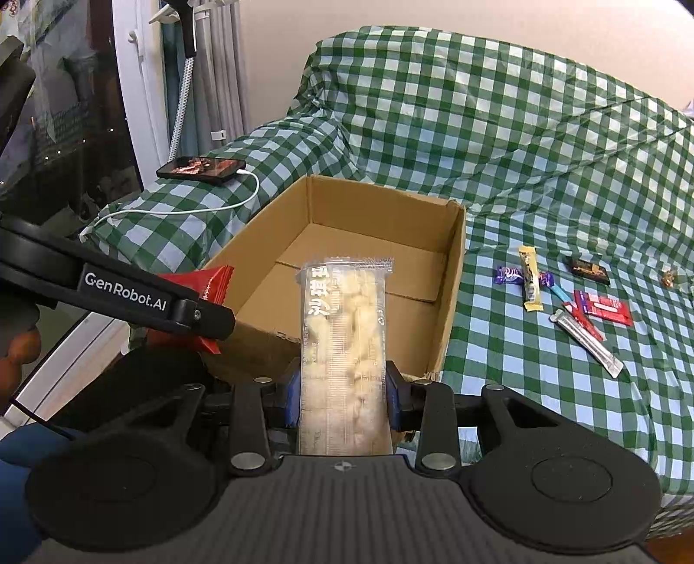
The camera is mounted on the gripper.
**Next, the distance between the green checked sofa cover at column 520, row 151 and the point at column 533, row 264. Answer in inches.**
The distance is about 13.3 inches.

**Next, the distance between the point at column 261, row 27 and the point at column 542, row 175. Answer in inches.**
The distance is about 40.9 inches.

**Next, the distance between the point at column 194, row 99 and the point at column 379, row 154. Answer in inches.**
The distance is about 23.9 inches.

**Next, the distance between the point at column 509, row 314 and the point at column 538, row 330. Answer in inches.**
The distance is about 2.3 inches.

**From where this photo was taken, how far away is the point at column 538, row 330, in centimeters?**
Close to 45.9 centimeters.

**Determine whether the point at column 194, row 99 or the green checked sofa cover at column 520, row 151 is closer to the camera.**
The green checked sofa cover at column 520, row 151, I think.

